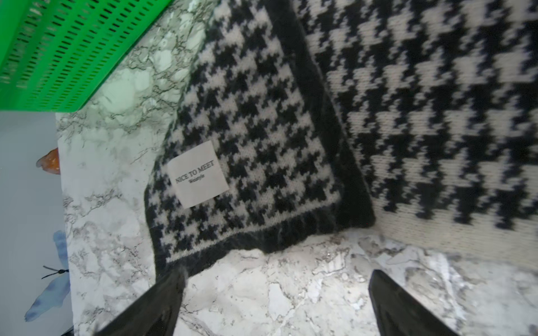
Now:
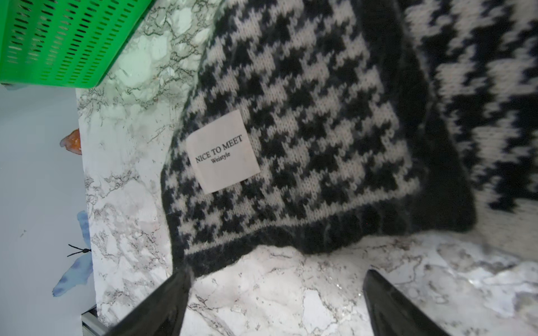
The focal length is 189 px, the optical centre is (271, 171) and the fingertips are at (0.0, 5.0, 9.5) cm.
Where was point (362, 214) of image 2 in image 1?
[304, 219]
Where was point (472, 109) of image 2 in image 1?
[369, 143]
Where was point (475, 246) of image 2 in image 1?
[376, 237]
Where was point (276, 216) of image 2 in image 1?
[243, 224]
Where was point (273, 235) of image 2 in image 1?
[242, 240]
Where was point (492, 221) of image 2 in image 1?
[386, 219]
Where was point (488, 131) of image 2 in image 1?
[379, 158]
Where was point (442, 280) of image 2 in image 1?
[362, 264]
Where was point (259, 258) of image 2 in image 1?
[233, 261]
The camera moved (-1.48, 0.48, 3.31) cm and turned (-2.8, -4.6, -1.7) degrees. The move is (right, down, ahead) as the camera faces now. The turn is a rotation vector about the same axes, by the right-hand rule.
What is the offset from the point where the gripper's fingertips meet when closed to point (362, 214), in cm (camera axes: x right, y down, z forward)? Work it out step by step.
Match in image 1: (304, 219)
Lens distortion: small
With the camera's turn undone = (304, 219) rotated by (2.8, 4.6, 1.7) degrees = (318, 211)
Parallax in x = 318 - 362 = -44 px
Pixels from centre = 318 - 271 = 47 px
Depth = (focal length * move right - pixels from centre * move ahead) / parallax = (189 * (-1.48) - 47 * 3.31) / (-44) = (-279.72 - 155.57) / (-44) = -435.29 / (-44) = 9.9 cm
Right of the camera: about 4.8 cm
Down from the camera: about 2.1 cm
From the fingertips = (right, down, depth) - fingertips = (4.8, 2.1, 9.9) - (0.0, 5.0, 9.5) = (4.8, -2.9, 0.4) cm
Is that point where the fingertips would close? no
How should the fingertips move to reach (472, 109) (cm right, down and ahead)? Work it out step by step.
Match in image 1: (369, 143)
Lens distortion: small
With the camera's turn undone = (369, 143) rotated by (2.8, 4.6, 1.7) degrees = (391, 135)
Parallax in x = 391 - 472 = -81 px
Pixels from centre = 391 - 271 = 120 px
Depth = (focal length * move right - pixels from centre * move ahead) / parallax = (189 * (-1.48) - 120 * 3.31) / (-81) = (-279.72 - 397.2) / (-81) = -676.92 / (-81) = 8.4 cm
Right of the camera = (x - centre x) * depth / focal length = (472 - 271) * 8.4 / 189 = 8.9 cm
Down from the camera = (y - centre y) * depth / focal length = (109 - 171) * 8.4 / 189 = -2.8 cm
From the fingertips = (right, down, depth) - fingertips = (8.9, -2.8, 8.4) - (0.0, 5.0, 9.5) = (8.9, -7.8, -1.1) cm
Is that point where the fingertips would close? no
